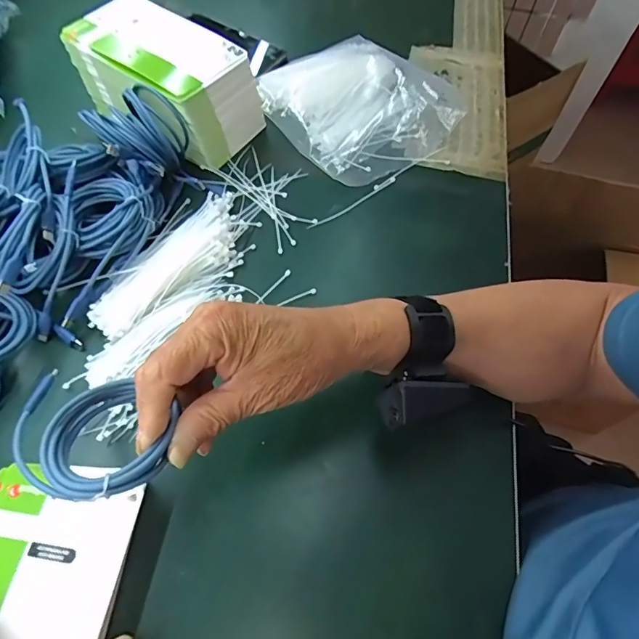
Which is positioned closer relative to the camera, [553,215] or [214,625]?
[214,625]

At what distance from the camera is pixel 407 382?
1.009 feet

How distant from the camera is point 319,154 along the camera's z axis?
0.52 meters

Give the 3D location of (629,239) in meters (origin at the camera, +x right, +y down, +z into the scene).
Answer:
(0.682, -0.175, 1.020)

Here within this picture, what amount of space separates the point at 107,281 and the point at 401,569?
34.3cm

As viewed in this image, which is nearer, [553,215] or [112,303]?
[112,303]

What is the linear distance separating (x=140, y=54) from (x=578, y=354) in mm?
493

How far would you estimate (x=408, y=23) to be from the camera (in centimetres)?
66.5

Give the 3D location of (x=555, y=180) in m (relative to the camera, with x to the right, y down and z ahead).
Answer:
(0.466, -0.274, 0.914)

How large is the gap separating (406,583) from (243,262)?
1.009 feet

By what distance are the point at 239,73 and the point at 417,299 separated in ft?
1.14

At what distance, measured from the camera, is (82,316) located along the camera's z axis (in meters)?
0.40

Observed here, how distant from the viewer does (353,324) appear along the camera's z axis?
293 mm

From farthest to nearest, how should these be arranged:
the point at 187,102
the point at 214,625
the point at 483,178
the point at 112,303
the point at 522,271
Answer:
the point at 522,271 > the point at 483,178 > the point at 187,102 > the point at 112,303 > the point at 214,625

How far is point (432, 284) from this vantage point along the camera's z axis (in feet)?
1.51

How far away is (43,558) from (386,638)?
0.24 metres

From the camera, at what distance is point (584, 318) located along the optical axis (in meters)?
0.34

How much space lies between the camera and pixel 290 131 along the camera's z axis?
53.4 centimetres

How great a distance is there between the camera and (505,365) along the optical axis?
343 millimetres

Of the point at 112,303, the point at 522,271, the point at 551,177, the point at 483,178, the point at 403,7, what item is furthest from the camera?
the point at 522,271

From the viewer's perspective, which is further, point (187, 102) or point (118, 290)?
point (187, 102)

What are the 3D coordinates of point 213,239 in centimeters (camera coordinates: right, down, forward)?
(-10.1, -7.5, 43.8)

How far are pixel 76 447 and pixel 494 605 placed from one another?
1.100ft
